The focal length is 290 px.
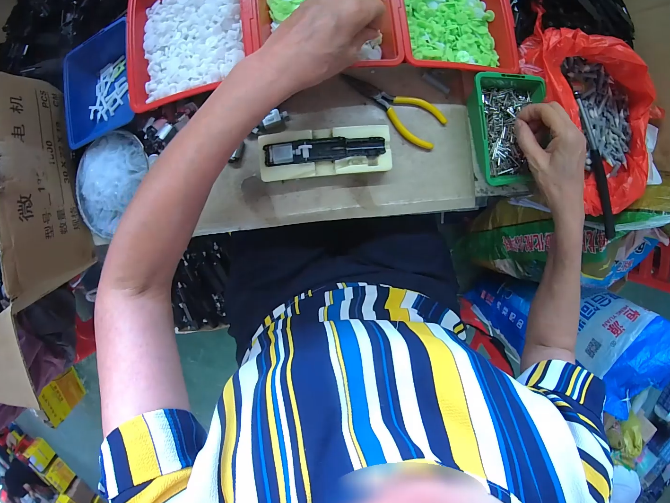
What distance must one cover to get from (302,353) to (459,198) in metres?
0.243

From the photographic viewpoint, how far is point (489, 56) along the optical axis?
246mm

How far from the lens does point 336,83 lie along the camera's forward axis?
0.279m

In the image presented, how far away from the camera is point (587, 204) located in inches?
10.79

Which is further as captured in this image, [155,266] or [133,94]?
[133,94]

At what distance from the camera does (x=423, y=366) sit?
0.201 metres

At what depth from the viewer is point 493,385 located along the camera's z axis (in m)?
0.187

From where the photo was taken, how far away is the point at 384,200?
1.033 feet

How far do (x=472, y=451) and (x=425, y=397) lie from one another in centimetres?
5.6

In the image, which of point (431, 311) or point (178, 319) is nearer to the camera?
point (431, 311)

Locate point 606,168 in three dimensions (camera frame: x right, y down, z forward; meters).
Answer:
(0.435, -0.128, 0.298)

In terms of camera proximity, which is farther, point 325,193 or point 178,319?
point 178,319

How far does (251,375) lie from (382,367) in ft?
0.380

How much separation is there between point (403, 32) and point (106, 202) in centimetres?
39.0

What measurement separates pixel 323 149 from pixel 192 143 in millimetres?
138

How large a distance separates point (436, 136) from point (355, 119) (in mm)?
95

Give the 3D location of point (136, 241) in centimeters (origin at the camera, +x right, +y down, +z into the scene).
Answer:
(-14.9, -0.6, 18.1)

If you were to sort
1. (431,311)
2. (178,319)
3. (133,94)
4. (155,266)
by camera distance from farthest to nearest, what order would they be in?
(178,319), (431,311), (133,94), (155,266)

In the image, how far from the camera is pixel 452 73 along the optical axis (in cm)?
27.8

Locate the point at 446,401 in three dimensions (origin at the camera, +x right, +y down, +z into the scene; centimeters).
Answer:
(7.9, 10.9, 17.9)

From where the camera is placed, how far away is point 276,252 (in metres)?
0.438

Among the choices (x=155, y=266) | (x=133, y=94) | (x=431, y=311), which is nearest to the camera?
(x=155, y=266)

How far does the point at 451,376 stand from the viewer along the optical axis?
0.190 metres
